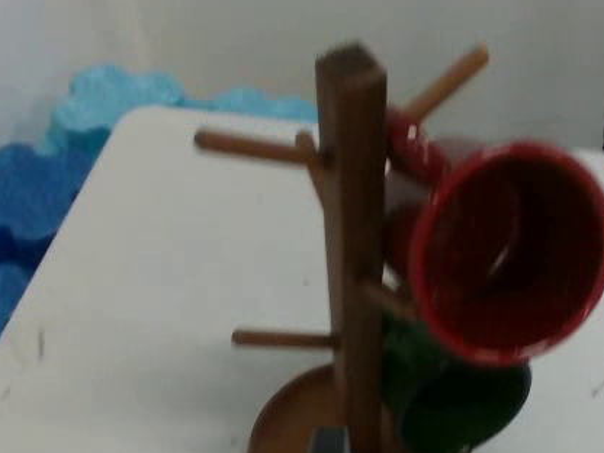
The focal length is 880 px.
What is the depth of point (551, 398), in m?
0.637
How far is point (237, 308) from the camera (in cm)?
68.3
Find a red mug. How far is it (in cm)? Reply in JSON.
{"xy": [501, 253], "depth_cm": 48.2}
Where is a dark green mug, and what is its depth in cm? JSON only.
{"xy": [449, 404], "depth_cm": 55.3}
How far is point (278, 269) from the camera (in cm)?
71.1
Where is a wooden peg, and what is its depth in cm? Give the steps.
Pixel: (475, 60)
Endpoints: (409, 116), (487, 49)
Apparent size = sqrt((487 - 409)^2 + (116 - 49)^2) = 103 px
True size: about 4.4 cm
Depth = focal length * true size / apparent size = 880 * 4.4 / 103 = 37.6 cm
